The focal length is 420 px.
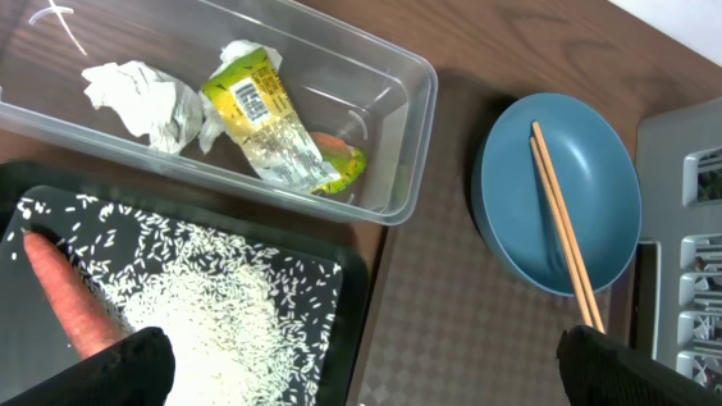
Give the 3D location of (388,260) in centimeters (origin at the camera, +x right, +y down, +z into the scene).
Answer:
(2.5, 5.3, 38.4)

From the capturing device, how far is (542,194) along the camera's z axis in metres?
0.452

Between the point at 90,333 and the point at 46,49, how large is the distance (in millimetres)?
218

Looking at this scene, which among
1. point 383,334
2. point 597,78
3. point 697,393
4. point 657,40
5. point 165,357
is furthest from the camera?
point 657,40

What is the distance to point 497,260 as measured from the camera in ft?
1.387

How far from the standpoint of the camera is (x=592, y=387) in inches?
3.30

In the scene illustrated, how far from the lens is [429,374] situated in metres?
0.379

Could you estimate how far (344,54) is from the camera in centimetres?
32.3

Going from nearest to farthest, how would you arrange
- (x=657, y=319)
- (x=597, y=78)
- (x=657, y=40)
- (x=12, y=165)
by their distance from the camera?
(x=12, y=165), (x=657, y=319), (x=597, y=78), (x=657, y=40)

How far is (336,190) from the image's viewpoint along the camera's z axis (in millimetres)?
354

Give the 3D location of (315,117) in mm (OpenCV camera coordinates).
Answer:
(-42, -79, 381)

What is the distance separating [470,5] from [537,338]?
1.212ft

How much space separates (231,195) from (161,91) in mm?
95

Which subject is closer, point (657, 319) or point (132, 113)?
point (132, 113)

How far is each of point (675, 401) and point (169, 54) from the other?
38.5cm

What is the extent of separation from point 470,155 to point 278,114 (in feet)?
0.701

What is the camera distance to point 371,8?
1.390 feet

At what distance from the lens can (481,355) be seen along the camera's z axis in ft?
1.312

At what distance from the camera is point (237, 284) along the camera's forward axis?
335 millimetres

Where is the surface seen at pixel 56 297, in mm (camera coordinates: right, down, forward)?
(-204, 64, 278)

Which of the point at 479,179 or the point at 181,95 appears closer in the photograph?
the point at 181,95

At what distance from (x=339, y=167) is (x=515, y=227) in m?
0.208
